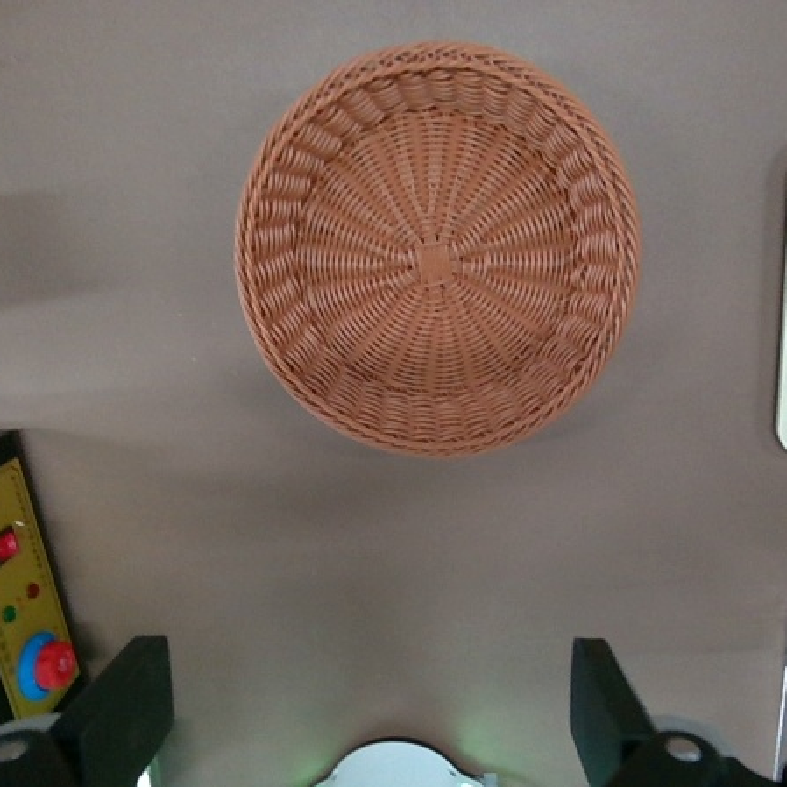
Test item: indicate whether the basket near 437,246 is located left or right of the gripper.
right
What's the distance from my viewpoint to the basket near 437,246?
approximately 52.6 centimetres
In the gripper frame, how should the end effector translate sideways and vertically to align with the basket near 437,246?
right by 2.2 centimetres, up by 13.2 centimetres
